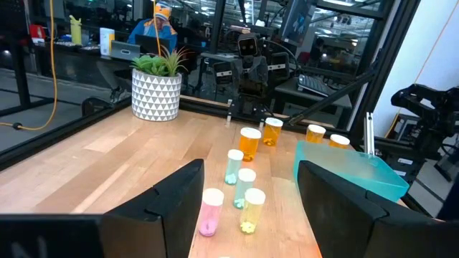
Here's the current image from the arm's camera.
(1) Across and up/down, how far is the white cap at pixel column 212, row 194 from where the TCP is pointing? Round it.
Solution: left: 4 centimetres, then down: 12 centimetres
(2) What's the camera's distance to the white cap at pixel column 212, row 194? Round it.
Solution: 30 centimetres
